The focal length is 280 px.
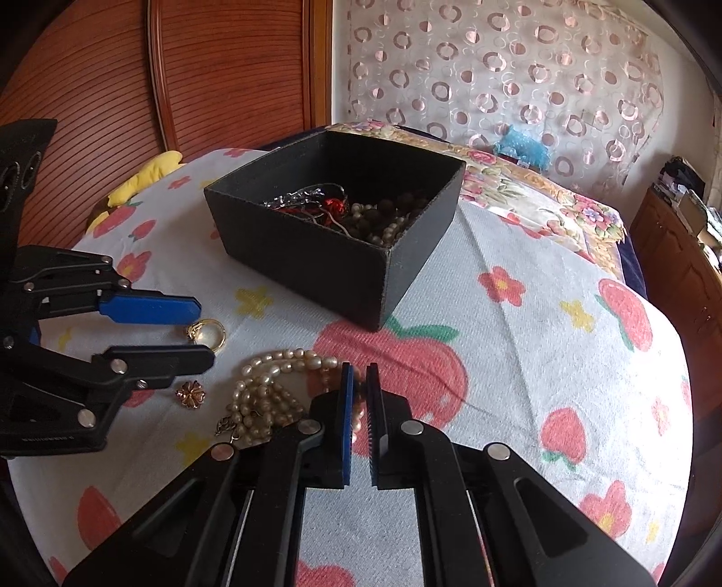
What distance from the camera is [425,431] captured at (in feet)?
0.246

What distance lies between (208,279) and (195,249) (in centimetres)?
4.4

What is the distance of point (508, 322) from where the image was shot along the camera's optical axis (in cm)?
15.2

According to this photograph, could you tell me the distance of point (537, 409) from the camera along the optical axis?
4.59 inches

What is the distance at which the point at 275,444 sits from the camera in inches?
2.70

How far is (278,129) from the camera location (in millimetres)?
1003

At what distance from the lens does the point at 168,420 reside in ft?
0.357

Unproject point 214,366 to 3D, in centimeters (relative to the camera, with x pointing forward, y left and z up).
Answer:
(13.1, 7.7, -3.3)

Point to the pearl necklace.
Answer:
[270, 389]

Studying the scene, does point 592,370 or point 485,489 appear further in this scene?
point 592,370

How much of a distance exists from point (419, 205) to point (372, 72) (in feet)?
7.040

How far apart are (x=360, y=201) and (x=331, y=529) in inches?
8.92

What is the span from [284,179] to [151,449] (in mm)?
204

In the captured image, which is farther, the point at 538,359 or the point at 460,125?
the point at 460,125

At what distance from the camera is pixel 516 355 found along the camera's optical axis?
137 mm

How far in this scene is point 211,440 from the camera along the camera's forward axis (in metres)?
0.106

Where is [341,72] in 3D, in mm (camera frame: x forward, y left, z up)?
(1623, 144, 1818)

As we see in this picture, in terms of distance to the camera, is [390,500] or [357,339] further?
[357,339]
